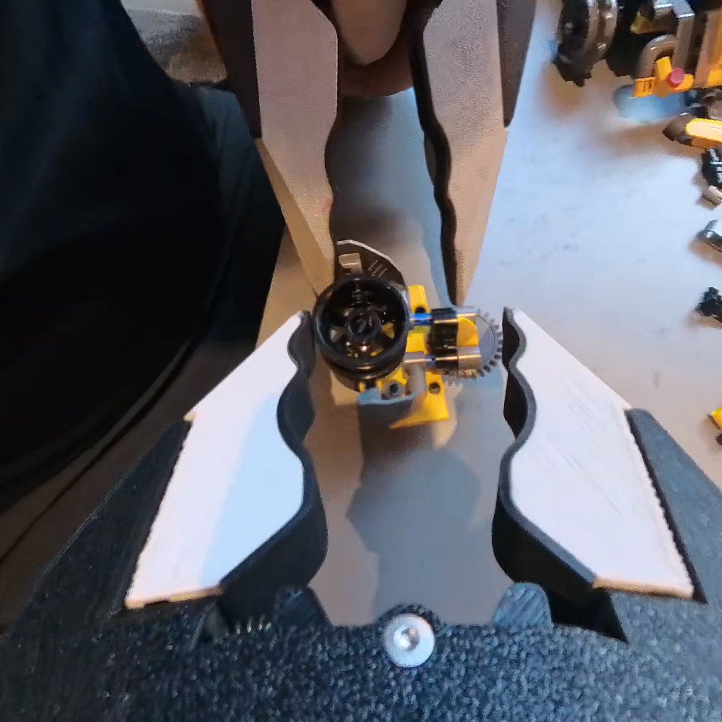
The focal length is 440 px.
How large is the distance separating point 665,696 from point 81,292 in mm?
269

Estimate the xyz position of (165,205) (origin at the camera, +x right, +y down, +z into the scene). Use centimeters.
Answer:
(-11.1, -9.2, 27.3)

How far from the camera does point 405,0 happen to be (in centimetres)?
15.1

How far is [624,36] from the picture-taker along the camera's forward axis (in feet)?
0.716

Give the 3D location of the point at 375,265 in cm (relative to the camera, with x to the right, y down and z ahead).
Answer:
(0.7, -3.3, 15.2)

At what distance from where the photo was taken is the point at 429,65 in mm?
136

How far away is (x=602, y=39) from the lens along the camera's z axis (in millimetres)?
201

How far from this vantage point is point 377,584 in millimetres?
163

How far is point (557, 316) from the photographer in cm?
18.9

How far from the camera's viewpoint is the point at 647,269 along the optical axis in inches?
7.57

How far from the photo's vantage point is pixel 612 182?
0.208 metres

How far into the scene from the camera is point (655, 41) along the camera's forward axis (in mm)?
192

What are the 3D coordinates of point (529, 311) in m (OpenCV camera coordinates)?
(0.077, -0.023, 0.190)
